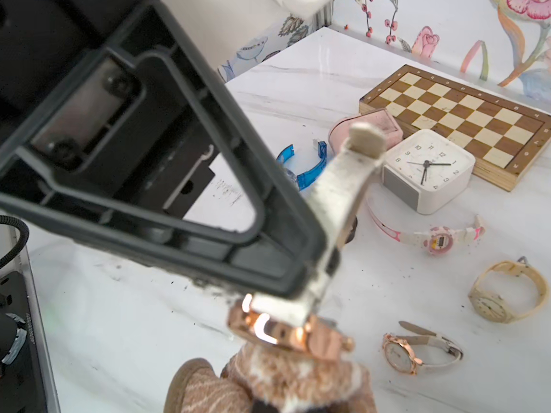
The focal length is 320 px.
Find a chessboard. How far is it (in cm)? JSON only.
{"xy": [462, 119], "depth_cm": 45.3}
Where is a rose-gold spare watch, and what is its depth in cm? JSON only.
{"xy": [417, 350], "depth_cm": 30.8}
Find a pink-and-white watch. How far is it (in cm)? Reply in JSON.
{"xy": [440, 239], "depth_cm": 35.6}
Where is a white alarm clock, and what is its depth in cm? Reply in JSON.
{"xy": [427, 168], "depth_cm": 40.1}
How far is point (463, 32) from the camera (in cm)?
56.8
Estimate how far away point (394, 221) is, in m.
0.402
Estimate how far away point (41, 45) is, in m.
0.076
